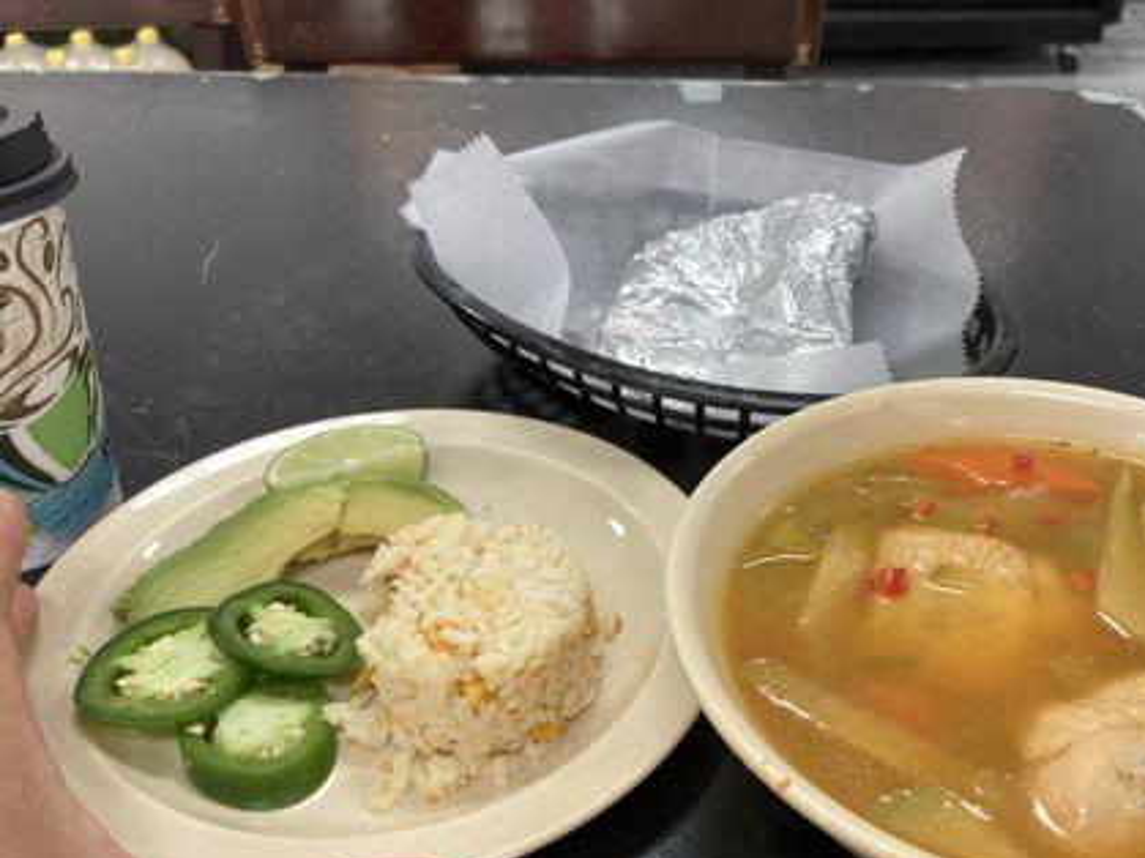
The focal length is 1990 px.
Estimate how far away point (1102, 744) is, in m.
0.54
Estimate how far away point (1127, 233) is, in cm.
88.9
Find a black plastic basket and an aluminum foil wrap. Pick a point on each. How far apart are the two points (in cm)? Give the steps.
Black plastic basket: at (662, 386), depth ≈ 65.0 cm
Aluminum foil wrap: at (739, 288), depth ≈ 79.0 cm
Difference in the image plane ≈ 5.6 cm
Depth difference = 79.0 − 65.0 = 14.0 cm
Straight-line distance = √(difference in the image plane² + depth difference²) = √(5.6² + 14.0²) = 15.1 cm
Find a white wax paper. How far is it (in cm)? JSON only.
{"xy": [684, 181], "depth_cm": 81.5}
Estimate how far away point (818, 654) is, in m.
0.57
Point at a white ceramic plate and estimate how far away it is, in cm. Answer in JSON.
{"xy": [334, 815], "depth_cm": 56.8}
